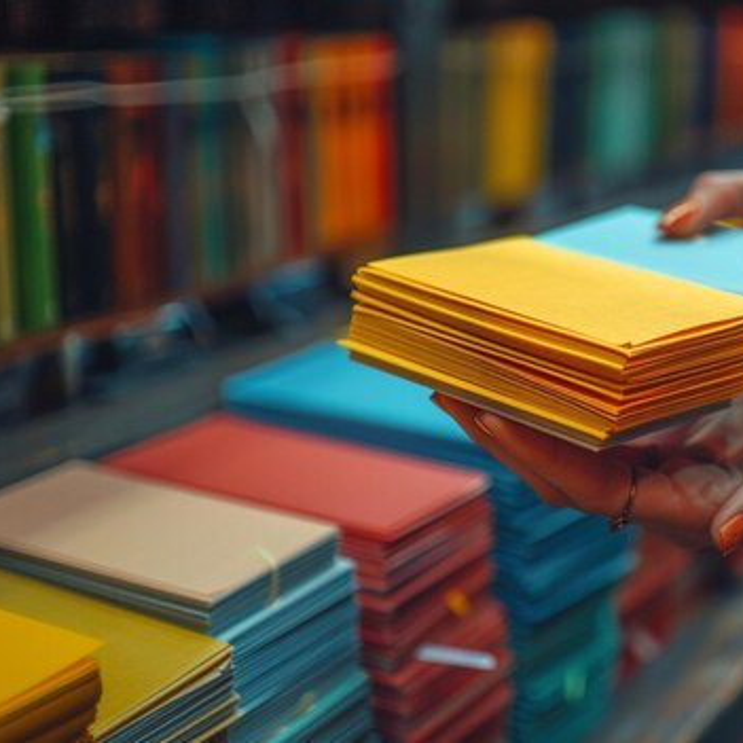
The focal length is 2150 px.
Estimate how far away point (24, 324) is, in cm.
156.3
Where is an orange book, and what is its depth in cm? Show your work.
Location: (352, 140)
Opposite edges: (350, 248), (352, 37)
Size in the image = √((352 − 350)² + (248 − 37)²) = 211 px
Real size ≈ 18.7 cm
Depth = focal length × real size / size in the image = 2150 × 18.7 / 211 = 190.5 cm
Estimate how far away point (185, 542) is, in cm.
131.0
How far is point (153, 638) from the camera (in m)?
1.239
